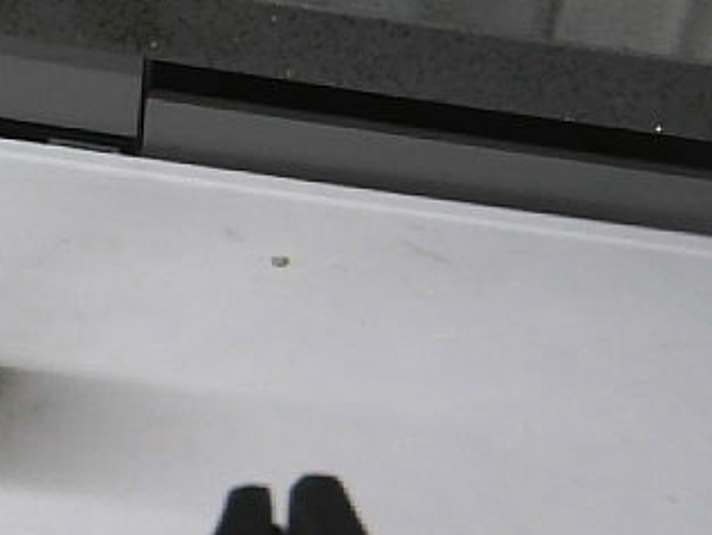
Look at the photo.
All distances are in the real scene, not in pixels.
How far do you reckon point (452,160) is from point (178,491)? 0.283 meters
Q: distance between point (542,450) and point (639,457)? 0.037 meters
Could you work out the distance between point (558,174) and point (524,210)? 0.026 meters
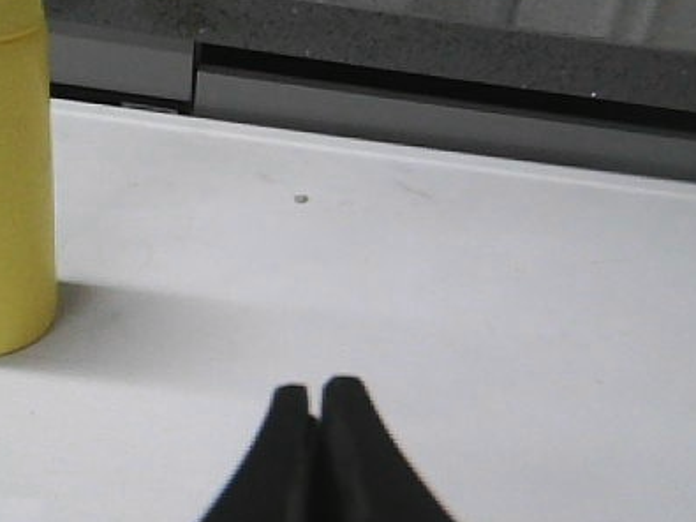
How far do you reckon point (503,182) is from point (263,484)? 0.500 meters
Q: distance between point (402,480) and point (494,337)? 0.351 meters
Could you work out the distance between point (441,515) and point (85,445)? 0.282 meters
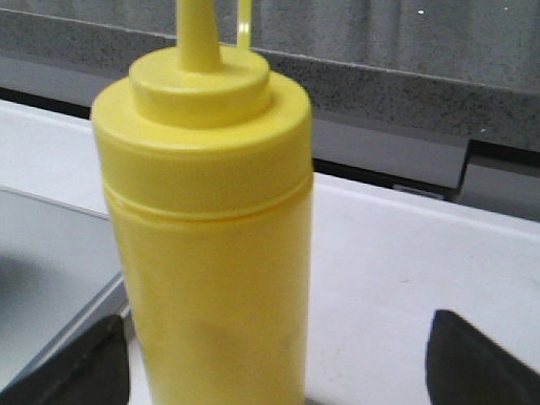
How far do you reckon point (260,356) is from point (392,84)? 0.253 meters
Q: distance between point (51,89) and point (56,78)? 0.019 meters
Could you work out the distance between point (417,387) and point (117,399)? 0.191 meters
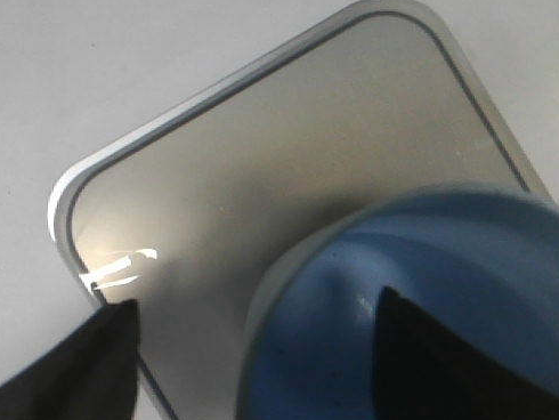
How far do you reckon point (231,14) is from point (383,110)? 0.072 meters
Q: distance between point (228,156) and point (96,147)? 0.058 meters
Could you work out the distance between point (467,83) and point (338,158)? 0.049 meters
